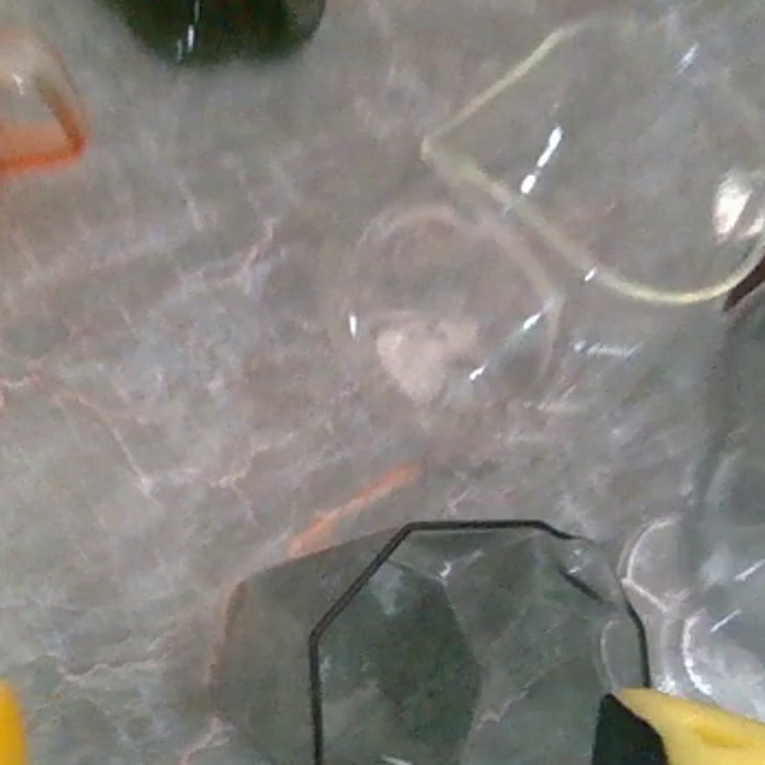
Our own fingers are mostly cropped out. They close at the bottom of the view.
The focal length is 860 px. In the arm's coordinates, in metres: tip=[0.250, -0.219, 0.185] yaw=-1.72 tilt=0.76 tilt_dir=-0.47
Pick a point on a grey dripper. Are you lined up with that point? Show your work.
Grey dripper: pixel (461, 737)
Spot straight below the gripper: (149, 686)
Gap right in the image ≈ 0.052 m
Gap up in the image ≈ -0.007 m
Image right, in the arm's axes = (cos(yaw), sin(yaw)) = (cos(-1.72), sin(-1.72)) = (-0.149, -0.989)
Image up, in the arm's axes = (-sin(yaw), cos(yaw)) = (0.989, -0.149)
Move = gap right × image right + gap up × image up = 0.052 × (-0.149, -0.989) + (-0.007) × (0.989, -0.149) = (-0.015, -0.050) m
Target = tip + move = (0.250, -0.219) + (-0.015, -0.050) = (0.235, -0.269) m
Distance to move = √((-0.015)² + (-0.050)²) = 0.052 m
Lined up (within 0.02 m)? 0.052 ≥ 0.02, so no
